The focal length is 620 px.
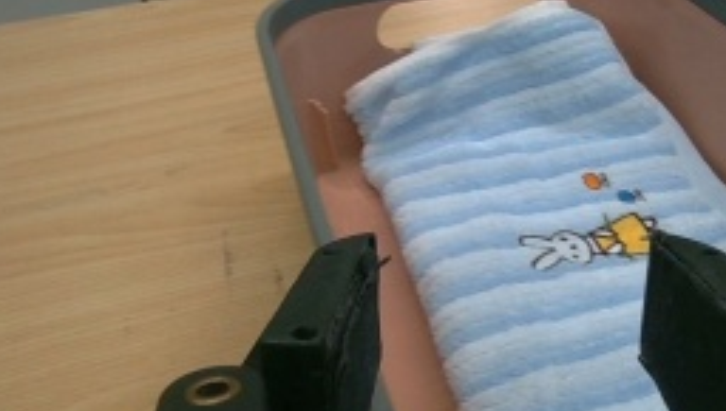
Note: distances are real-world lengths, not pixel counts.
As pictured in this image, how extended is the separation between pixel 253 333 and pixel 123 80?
22.3 centimetres

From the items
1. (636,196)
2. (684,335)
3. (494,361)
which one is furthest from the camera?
(636,196)

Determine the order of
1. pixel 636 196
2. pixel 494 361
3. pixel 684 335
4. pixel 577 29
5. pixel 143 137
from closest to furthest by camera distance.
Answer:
pixel 684 335, pixel 494 361, pixel 636 196, pixel 577 29, pixel 143 137

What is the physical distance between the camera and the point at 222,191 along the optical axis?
1.051 ft

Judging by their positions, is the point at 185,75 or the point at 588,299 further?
the point at 185,75

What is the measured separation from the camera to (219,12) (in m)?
0.466

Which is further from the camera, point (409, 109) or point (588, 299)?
point (409, 109)

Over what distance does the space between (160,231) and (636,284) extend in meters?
0.215

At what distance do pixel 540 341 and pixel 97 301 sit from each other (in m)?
0.187

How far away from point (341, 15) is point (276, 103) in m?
0.090

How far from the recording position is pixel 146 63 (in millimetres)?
420

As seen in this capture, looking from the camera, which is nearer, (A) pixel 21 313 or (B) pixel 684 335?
(B) pixel 684 335

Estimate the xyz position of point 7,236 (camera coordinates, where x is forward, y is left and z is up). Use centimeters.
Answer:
(31.3, 16.5, -1.6)

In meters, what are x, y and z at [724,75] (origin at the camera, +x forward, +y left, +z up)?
(0.250, -0.156, 0.057)

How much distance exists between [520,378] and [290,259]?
12.2cm

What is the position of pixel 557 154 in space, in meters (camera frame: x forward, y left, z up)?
(0.276, -0.089, 0.024)

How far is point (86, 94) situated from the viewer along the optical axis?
39.9cm

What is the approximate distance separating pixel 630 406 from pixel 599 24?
0.193 meters

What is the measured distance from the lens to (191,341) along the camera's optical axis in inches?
10.06

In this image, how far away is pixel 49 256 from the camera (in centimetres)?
30.0

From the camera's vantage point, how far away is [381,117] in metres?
0.297

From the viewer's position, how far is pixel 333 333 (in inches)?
2.99

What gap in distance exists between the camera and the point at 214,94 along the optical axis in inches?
15.20
